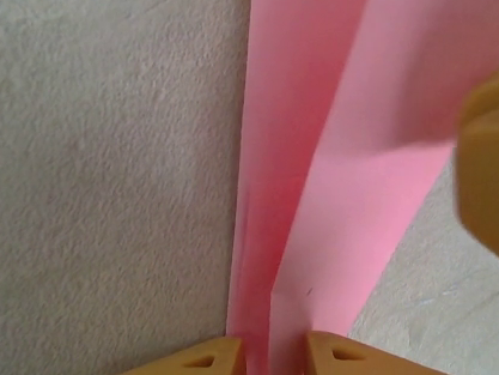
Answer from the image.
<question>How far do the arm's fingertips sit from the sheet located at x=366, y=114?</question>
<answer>~5.1 cm</answer>
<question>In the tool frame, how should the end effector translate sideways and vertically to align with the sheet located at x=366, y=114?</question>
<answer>right: 1.9 cm; up: 4.4 cm</answer>
